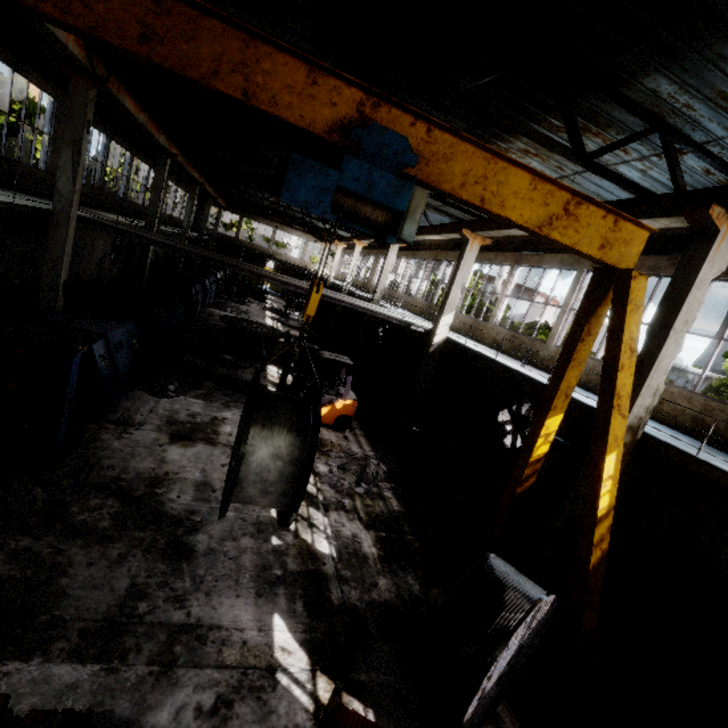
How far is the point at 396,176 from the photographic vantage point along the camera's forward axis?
5225 millimetres

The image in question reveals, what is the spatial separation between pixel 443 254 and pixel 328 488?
18.5 metres

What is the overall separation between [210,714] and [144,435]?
22.6ft

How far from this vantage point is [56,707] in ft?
13.7

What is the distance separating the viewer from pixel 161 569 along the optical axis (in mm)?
6316

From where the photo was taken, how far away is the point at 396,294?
1237 inches

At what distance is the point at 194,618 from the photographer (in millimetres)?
5663

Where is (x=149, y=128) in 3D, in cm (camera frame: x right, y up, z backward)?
(-847, 928, -1759)

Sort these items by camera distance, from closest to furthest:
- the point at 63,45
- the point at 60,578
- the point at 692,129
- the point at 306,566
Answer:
the point at 60,578 < the point at 306,566 < the point at 692,129 < the point at 63,45

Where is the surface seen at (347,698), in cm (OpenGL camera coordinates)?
(-21, -426, -519)

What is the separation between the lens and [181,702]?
15.0 feet

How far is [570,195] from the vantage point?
6.09 metres

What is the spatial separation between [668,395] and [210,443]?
11237mm

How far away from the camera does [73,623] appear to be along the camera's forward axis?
509cm

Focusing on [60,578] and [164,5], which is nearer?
[164,5]

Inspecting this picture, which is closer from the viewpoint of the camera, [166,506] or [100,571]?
[100,571]

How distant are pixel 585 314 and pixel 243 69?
593 centimetres

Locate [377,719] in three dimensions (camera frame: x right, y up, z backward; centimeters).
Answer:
(18, -442, -504)

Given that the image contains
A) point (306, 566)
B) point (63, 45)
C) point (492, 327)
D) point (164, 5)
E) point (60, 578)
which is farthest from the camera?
point (492, 327)

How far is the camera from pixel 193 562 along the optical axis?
6638 mm

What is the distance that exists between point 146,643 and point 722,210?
10300 millimetres

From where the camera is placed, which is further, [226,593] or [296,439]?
[226,593]

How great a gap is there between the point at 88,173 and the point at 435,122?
49856mm
